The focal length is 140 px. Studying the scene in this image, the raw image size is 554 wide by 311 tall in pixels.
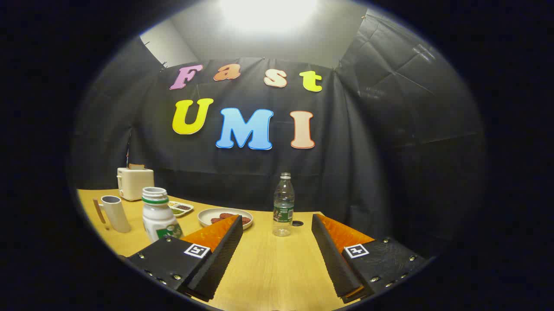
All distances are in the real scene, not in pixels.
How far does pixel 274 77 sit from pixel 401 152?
39.86 inches

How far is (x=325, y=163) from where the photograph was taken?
35.19 inches

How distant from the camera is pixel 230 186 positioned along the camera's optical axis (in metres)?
0.835

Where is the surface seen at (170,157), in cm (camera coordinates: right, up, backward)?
(-81.4, 3.4, -81.1)

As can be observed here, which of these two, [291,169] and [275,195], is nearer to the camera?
[275,195]

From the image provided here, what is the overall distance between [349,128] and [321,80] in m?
0.553

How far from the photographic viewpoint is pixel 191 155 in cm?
82.2

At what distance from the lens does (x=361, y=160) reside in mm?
706

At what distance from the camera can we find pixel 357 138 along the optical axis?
760 millimetres

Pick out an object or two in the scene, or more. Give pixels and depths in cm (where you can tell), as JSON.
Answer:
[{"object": "wooden table", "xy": [268, 263], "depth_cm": 23.1}, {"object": "cream toaster", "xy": [135, 183]}, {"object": "white plate", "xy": [207, 214], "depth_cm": 44.3}, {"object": "white bottle", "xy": [158, 216]}, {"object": "pale cup", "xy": [116, 214]}, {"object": "clear plastic bottle", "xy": [284, 203]}]

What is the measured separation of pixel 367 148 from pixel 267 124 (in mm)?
632

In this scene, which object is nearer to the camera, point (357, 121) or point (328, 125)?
point (357, 121)

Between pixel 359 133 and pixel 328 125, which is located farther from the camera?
pixel 328 125

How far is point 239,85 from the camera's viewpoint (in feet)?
2.884

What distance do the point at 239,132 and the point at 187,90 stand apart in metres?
0.723

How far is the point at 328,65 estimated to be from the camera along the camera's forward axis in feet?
3.284

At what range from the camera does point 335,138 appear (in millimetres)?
860

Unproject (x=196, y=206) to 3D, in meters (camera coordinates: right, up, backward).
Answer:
(-0.394, -0.245, -0.548)
